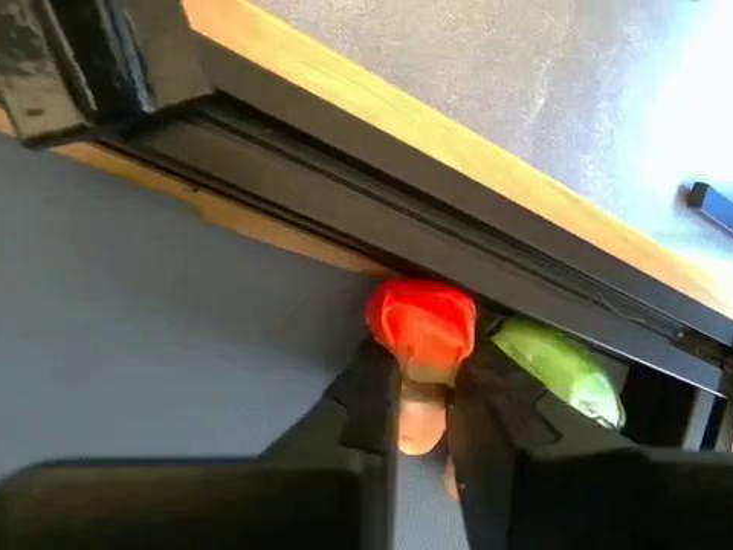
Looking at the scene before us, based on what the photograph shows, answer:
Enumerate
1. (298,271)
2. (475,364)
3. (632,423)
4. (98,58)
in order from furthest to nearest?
(632,423), (298,271), (475,364), (98,58)

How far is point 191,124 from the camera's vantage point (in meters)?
0.078

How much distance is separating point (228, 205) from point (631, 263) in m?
0.092

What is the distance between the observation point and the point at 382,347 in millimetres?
94

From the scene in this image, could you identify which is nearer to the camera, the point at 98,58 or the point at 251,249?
the point at 98,58

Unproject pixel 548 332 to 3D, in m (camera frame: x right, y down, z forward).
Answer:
(0.042, 0.013, 0.114)

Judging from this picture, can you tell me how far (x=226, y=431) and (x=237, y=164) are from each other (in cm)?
5.6

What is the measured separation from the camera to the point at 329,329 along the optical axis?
0.110 meters

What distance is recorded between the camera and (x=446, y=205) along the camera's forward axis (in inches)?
3.71

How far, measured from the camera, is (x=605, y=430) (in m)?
0.064

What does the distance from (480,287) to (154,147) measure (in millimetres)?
65

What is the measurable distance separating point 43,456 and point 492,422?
0.082 meters

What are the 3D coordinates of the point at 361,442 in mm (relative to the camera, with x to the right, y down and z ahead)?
(-1, 21, 62)

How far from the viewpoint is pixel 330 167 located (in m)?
0.087

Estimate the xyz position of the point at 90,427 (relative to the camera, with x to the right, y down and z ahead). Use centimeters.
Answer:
(-5.3, 2.9, 9.4)

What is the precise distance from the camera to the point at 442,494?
0.125m

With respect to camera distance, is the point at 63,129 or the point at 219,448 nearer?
the point at 63,129

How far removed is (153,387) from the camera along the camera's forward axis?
9.7 cm

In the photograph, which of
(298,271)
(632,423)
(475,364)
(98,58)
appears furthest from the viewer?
(632,423)

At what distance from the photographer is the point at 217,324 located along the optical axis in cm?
10.1

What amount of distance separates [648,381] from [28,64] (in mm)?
145

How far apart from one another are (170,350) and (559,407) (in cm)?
7.2

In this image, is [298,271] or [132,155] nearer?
[132,155]
